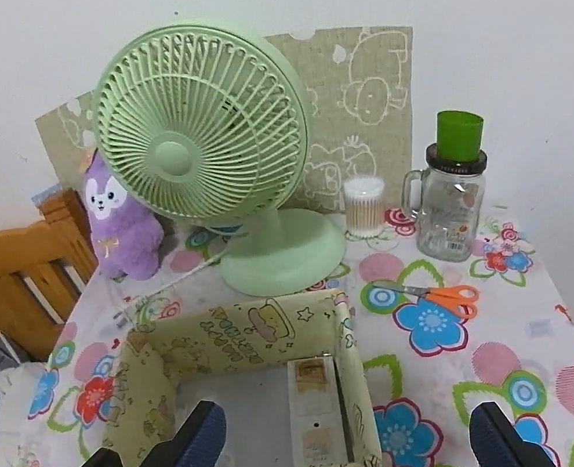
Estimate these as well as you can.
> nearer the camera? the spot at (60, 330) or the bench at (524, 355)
bench at (524, 355)
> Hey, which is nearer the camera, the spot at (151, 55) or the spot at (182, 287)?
spot at (151, 55)
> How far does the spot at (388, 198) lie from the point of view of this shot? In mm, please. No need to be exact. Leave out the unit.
547
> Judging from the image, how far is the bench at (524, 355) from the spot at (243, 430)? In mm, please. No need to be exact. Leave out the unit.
294
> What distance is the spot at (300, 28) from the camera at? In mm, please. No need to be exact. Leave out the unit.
417
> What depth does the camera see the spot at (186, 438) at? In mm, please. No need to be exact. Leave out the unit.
85
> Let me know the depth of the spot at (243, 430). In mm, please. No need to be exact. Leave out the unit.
285
